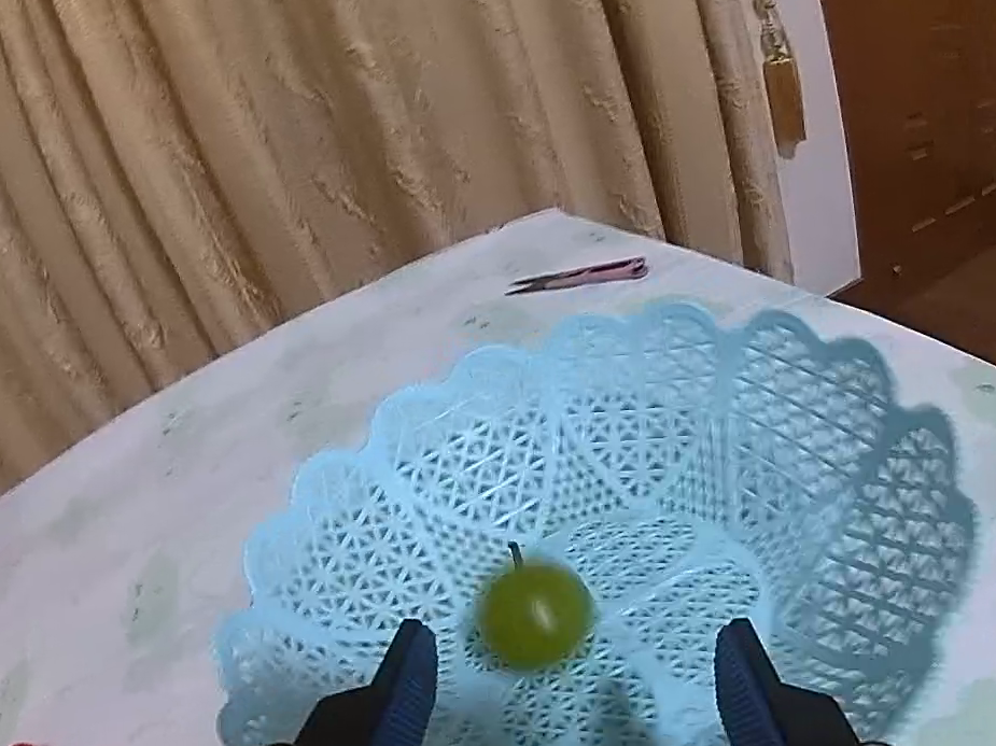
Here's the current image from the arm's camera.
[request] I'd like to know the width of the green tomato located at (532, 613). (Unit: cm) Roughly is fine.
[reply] 3 centimetres
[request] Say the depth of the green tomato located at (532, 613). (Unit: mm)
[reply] 181 millimetres
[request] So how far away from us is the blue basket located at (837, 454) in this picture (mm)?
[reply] 197 millimetres
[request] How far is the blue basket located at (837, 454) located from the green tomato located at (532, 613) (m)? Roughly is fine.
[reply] 0.11 metres
